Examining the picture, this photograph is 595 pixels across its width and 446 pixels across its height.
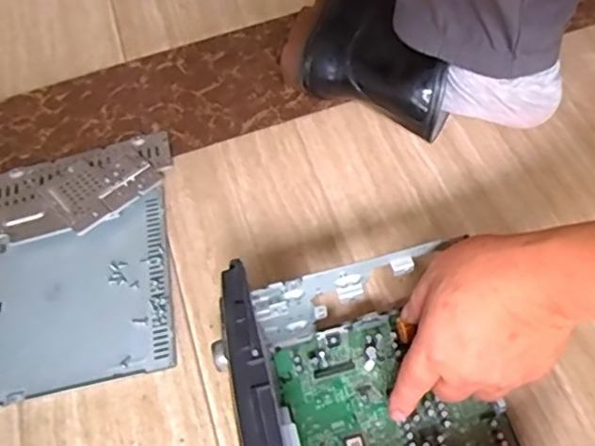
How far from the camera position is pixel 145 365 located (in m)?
0.497

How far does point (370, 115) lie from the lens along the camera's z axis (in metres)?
0.609

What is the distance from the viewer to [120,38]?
708 millimetres

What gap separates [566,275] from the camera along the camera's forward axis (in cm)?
30.9

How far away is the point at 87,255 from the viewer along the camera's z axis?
55.3 cm

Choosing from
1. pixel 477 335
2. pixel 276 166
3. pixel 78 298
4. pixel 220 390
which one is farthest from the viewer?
pixel 276 166

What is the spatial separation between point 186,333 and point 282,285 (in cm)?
14.3

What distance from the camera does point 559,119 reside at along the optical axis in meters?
0.574

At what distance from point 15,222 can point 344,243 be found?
30.3 cm

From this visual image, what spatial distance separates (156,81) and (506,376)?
0.483 metres

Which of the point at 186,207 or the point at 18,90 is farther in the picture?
the point at 18,90

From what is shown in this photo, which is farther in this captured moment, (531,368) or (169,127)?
(169,127)

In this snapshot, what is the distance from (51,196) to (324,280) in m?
0.306

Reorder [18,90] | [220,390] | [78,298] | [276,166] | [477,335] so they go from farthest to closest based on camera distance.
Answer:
1. [18,90]
2. [276,166]
3. [78,298]
4. [220,390]
5. [477,335]

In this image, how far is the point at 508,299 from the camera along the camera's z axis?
334 millimetres

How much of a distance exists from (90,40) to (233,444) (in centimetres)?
48.8

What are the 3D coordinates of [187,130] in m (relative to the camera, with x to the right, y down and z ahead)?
(-0.110, -0.094, 0.624)

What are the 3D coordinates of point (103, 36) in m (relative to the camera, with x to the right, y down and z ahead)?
(-0.222, -0.214, 0.713)

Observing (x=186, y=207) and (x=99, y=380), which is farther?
(x=186, y=207)

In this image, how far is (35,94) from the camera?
68.0cm

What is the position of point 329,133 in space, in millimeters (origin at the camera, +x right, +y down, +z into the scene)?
(32, -89, 603)

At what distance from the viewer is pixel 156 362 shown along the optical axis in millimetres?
496

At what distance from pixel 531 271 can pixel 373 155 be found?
10.88 inches
